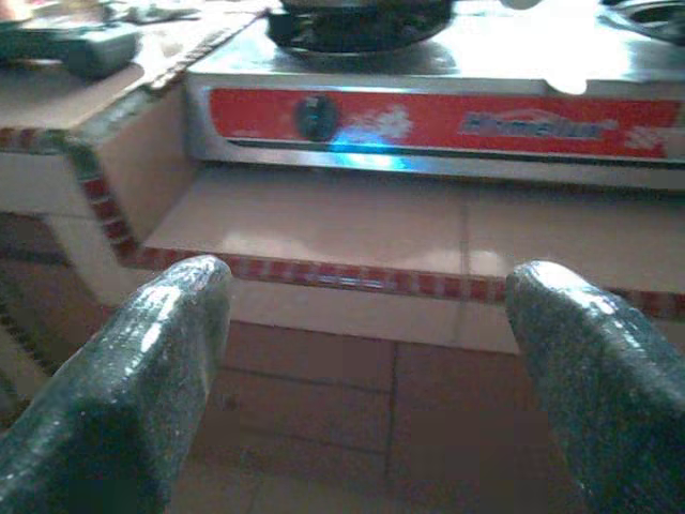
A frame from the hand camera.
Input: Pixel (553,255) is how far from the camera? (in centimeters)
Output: 33.4 cm.
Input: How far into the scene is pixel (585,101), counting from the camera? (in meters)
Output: 0.347 m.
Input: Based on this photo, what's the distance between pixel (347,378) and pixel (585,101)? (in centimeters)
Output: 38.8 cm.
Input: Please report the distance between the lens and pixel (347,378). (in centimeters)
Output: 53.6 cm.
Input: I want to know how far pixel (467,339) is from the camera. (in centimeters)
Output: 35.4 cm.
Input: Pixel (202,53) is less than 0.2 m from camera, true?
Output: Nope.
